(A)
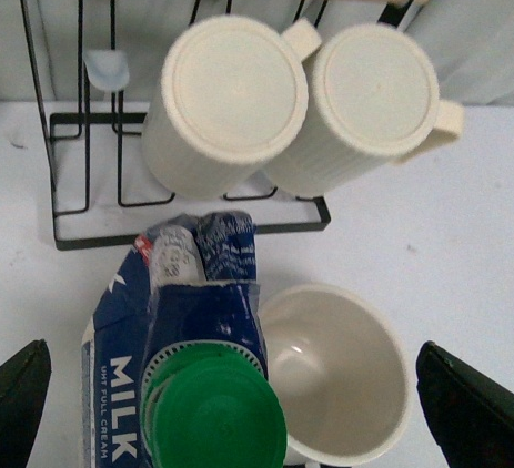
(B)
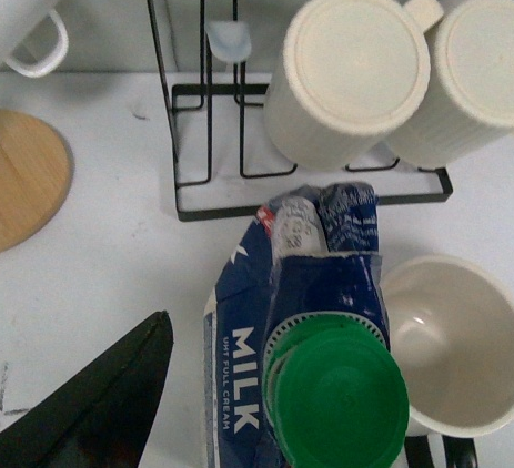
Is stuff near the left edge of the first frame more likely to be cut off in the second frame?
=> No.
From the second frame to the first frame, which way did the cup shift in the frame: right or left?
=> Left.
